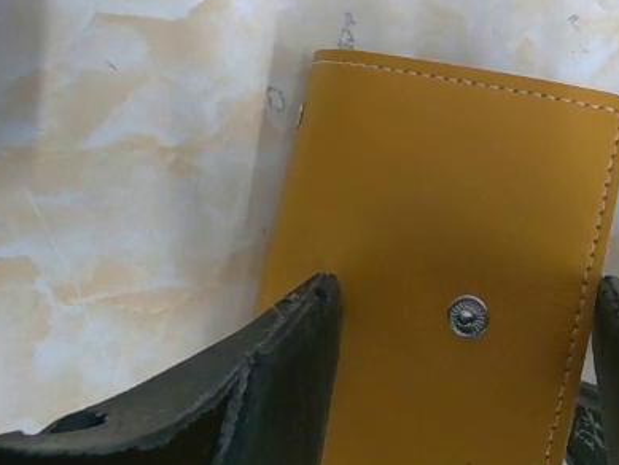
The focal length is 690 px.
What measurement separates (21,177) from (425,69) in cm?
8.6

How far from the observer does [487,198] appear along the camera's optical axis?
14.0cm

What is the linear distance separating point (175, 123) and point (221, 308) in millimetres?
44

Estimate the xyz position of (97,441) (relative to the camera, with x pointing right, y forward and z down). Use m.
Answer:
(-0.019, 0.070, 0.019)

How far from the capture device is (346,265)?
6.02 inches

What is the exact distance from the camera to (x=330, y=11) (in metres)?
0.17

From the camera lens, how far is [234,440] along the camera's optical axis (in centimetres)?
8.9

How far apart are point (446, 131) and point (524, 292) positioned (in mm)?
38

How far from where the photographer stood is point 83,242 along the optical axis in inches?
6.35

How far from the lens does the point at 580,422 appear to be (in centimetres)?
17.9

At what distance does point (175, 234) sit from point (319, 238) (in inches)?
1.35

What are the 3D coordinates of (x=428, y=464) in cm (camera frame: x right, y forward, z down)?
(2.5, 14.4, 4.9)

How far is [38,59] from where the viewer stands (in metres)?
0.15

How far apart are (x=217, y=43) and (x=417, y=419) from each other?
0.10 m

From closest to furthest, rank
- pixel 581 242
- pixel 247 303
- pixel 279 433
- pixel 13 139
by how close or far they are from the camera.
1. pixel 279 433
2. pixel 581 242
3. pixel 13 139
4. pixel 247 303

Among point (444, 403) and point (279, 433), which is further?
point (444, 403)

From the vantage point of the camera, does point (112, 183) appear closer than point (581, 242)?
No

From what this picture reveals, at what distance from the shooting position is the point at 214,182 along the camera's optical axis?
17.0cm

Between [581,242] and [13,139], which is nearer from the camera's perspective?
[581,242]

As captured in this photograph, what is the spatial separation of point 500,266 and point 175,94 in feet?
0.27

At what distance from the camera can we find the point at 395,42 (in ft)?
0.60

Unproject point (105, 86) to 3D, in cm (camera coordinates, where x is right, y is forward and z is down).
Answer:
(-4.3, 15.9, -3.2)

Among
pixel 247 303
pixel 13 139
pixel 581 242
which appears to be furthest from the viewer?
pixel 247 303
